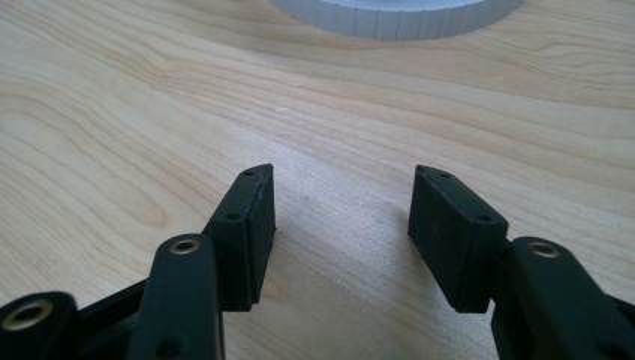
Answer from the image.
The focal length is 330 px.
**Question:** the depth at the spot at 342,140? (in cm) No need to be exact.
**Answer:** 13 cm

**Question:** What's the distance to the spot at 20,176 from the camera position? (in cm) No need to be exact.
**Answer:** 13 cm

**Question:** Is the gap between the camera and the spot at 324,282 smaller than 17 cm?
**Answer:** yes

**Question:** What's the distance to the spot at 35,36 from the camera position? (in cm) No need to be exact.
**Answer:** 17 cm

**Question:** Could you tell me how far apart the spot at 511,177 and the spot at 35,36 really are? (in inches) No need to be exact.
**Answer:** 9 in

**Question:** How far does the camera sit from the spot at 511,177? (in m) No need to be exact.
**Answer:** 0.12 m

